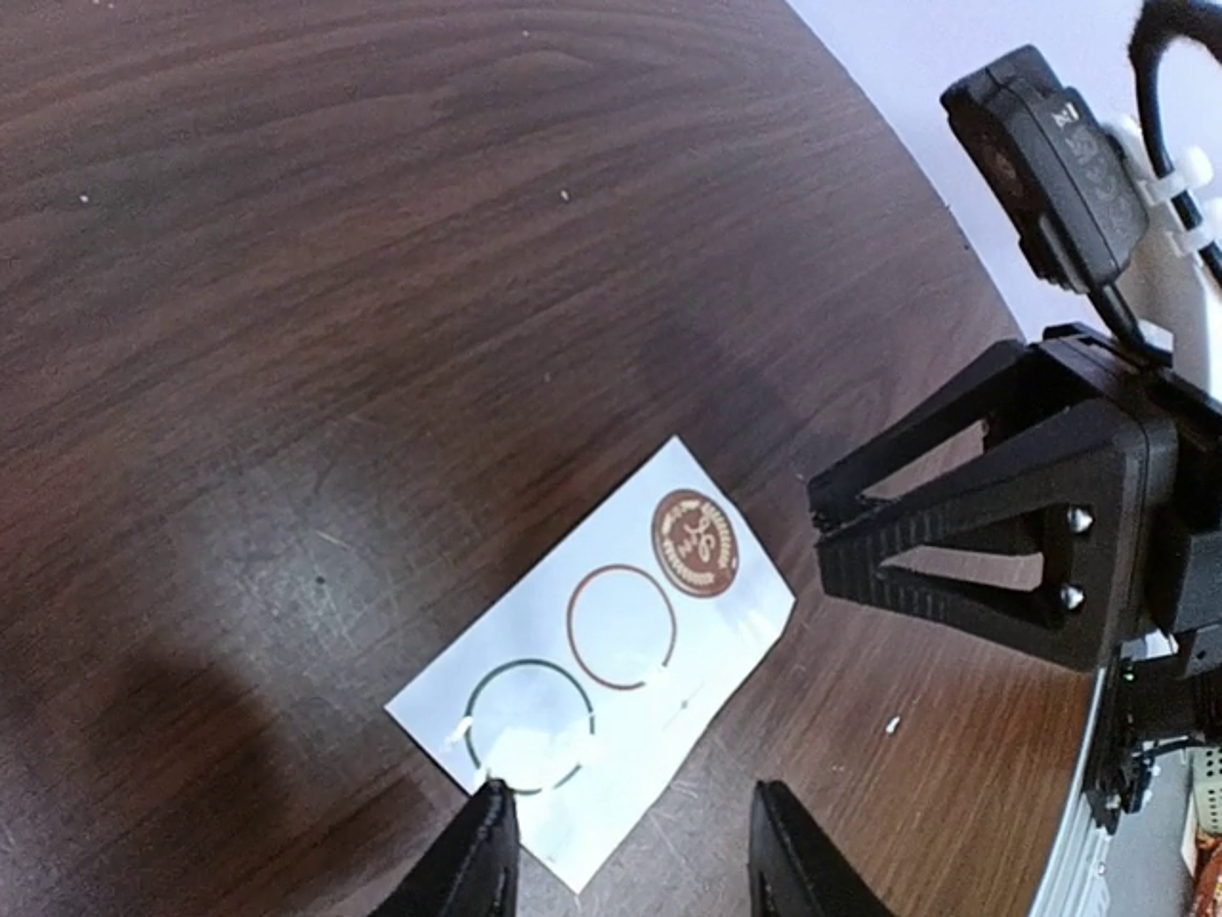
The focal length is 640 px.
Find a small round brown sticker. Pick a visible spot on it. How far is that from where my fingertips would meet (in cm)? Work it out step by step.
Where the fingertips would meet: at (634, 811), depth ≈ 9.3 cm
Small round brown sticker: at (694, 535), depth ≈ 18.5 cm
Forward = object depth − fingertip depth = 18.5 − 9.3 = 9.2 cm
Right of the fingertips ≈ 1.8 cm
Down from the fingertips ≈ -3.6 cm
Total distance = √(forward² + right² + down²) = √(9.2² + 1.8² + (-3.6)²) = 10.0 cm
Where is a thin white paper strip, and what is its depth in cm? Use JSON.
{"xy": [579, 692], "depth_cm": 15.1}
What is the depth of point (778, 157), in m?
0.29
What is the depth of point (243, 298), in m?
0.13
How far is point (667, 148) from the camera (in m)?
0.24
